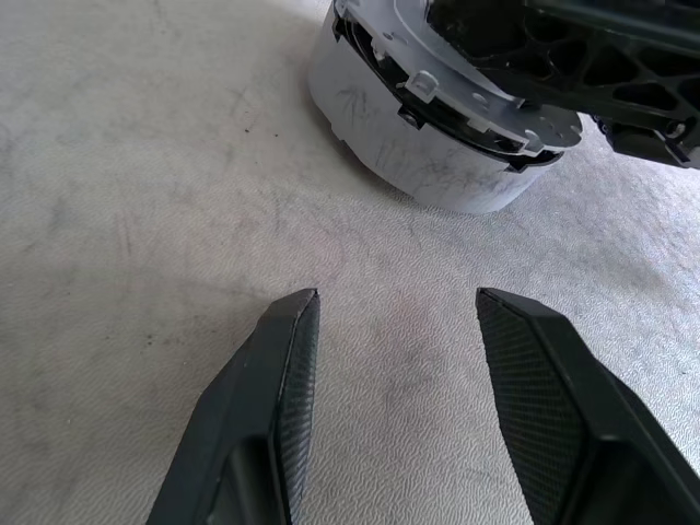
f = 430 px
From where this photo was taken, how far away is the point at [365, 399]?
10.0 centimetres
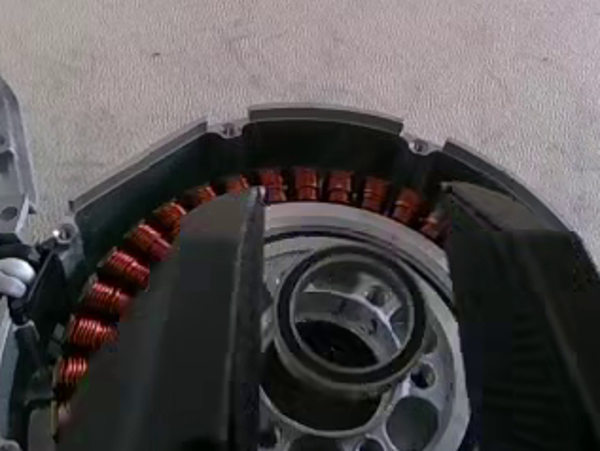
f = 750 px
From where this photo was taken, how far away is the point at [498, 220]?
8.3 centimetres
